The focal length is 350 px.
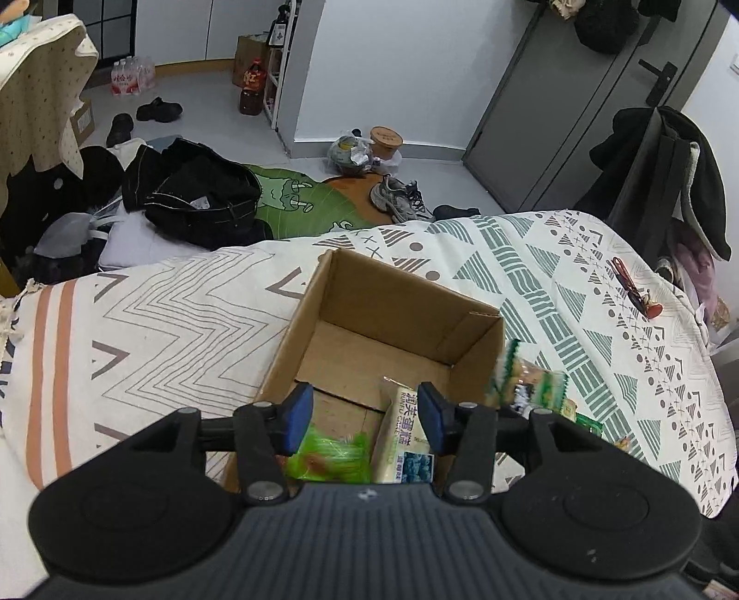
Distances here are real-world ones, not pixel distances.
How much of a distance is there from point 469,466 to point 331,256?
218 millimetres

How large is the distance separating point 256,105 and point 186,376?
152.4 cm

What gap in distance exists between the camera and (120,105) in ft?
4.01

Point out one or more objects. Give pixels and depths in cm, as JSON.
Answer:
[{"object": "patterned bedspread", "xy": [137, 323], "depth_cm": 26.7}, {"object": "cream snack packet", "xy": [403, 429], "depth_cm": 25.1}, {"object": "bright green packet", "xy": [331, 454], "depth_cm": 23.5}]

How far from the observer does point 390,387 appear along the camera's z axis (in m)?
0.30

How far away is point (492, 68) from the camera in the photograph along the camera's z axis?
1.18 metres

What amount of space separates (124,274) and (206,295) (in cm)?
9.7

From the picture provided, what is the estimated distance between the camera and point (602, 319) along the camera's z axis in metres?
0.45

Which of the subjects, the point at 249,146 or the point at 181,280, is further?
the point at 249,146

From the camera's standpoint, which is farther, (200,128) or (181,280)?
(200,128)

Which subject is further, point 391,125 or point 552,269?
point 391,125

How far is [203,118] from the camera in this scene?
4.206ft

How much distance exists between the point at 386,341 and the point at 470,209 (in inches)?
46.10

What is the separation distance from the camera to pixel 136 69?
1211 mm

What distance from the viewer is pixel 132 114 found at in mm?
1192

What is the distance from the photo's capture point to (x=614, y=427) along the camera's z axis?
33.7cm

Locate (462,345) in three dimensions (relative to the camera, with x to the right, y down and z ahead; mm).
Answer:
(87, 34, 301)

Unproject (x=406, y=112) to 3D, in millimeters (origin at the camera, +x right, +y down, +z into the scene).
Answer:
(173, -823, 1281)
